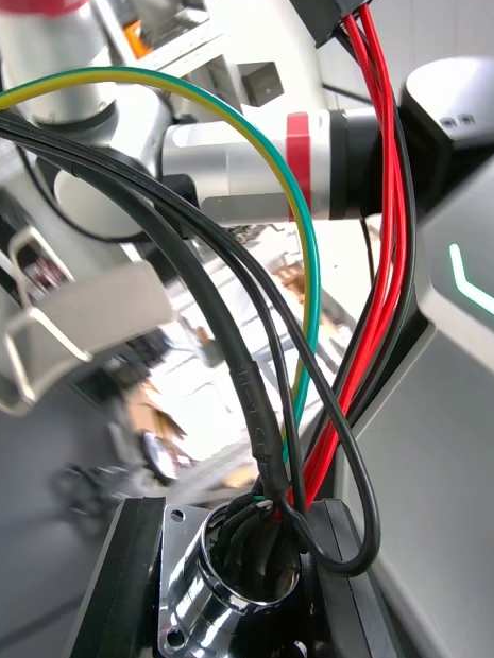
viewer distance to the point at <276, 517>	3.7 inches
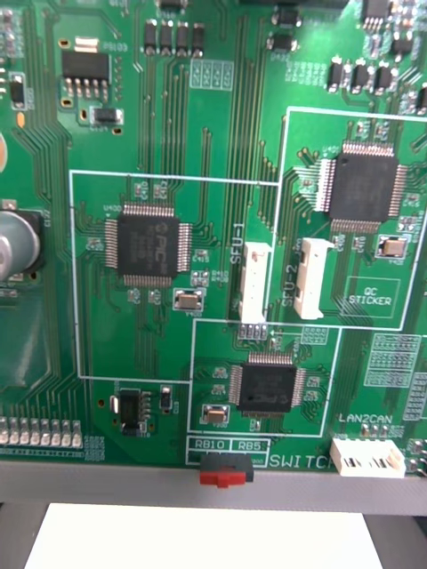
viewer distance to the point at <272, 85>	2.0 inches
